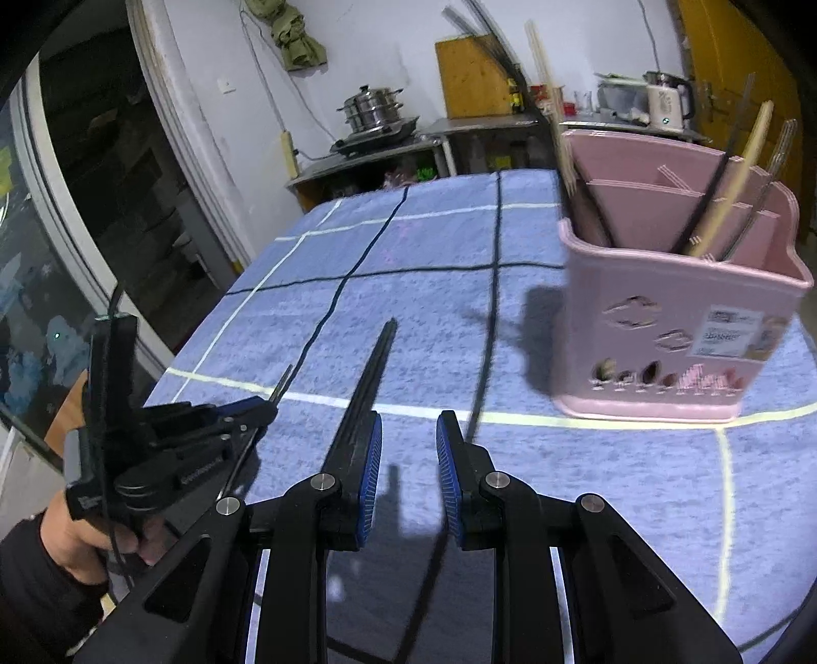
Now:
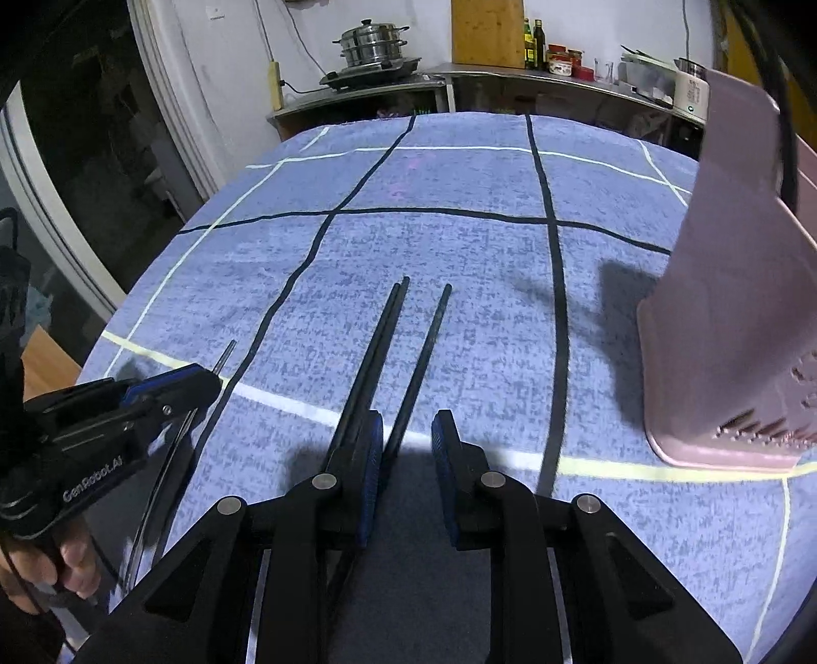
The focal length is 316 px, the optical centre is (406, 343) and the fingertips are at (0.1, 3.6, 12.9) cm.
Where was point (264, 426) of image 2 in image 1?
[303, 413]
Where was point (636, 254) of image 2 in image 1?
[562, 277]
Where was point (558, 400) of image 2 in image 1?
[482, 379]
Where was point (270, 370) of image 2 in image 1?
[307, 381]
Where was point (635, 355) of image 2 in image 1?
[546, 347]
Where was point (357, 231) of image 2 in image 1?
[363, 289]
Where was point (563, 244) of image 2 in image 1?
[501, 280]
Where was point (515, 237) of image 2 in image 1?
[468, 281]
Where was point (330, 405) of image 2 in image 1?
[344, 396]
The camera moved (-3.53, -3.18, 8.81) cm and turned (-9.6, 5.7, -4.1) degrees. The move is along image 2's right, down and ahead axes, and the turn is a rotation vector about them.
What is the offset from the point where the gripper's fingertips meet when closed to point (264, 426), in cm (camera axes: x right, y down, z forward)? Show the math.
Same point in image 1: (303, 413)
Lens distortion: large, but it mostly cancels out here
Corrected for the turn = (303, 413) rotated by (9.6, -5.7, 4.1) degrees = (267, 352)
Parallax in y = 352 - 426 = -74 px
Pixels from centre = 352 - 343 = 9 px
Depth = (focal length * move down - pixels from centre * move ahead) / parallax = (316 * (-3.18) - 9 * 8.81) / (-74) = (-1004.88 - 79.29) / (-74) = -1084.17 / (-74) = 14.7 cm
Right of the camera ~ -7.2 cm
Down from the camera ~ 4.2 cm
Offset = (right, down, depth) - fingertips = (-7.2, 4.2, 14.7) - (0.1, 3.6, 12.9) = (-7.3, 0.6, 1.8) cm
Between the fingers? no
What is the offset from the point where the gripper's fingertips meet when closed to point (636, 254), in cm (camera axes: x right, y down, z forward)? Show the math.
Same point in image 1: (562, 277)
Lens distortion: too large to triangulate
Depth ~ 16.2 cm
Right of the camera ~ 15.3 cm
Down from the camera ~ -5.9 cm
Offset = (right, down, depth) - fingertips = (15.3, -5.9, 16.2) - (0.1, 3.6, 12.9) = (15.2, -9.5, 3.3) cm
Between the fingers? no
